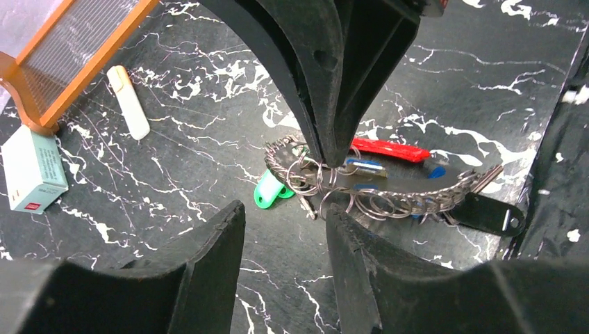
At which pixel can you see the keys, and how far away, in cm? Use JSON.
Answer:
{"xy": [271, 189], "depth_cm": 26.1}

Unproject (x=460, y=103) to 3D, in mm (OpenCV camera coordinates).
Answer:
(131, -51, 227)

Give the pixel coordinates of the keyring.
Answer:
[406, 205]

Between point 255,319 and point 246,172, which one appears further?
point 246,172

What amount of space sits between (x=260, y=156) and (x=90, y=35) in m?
0.358

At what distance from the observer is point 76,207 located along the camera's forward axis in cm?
36.4

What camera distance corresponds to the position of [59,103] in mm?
394

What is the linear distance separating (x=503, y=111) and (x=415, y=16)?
139 mm

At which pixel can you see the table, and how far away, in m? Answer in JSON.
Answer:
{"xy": [173, 174], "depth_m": 0.317}

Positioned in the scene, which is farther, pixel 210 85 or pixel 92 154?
pixel 92 154

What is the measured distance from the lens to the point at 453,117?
22.6cm

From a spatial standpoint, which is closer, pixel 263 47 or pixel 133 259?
pixel 263 47

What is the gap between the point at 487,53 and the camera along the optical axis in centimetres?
22.9

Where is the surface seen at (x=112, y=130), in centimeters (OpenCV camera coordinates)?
(-22.3, -5.0, 37.5)

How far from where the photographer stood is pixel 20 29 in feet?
1.599

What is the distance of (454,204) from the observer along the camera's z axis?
17.5cm

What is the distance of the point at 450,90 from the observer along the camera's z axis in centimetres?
23.3

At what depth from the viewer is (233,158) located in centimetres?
29.4

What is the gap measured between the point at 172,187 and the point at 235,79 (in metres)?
0.131

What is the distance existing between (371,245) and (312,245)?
16.0 centimetres
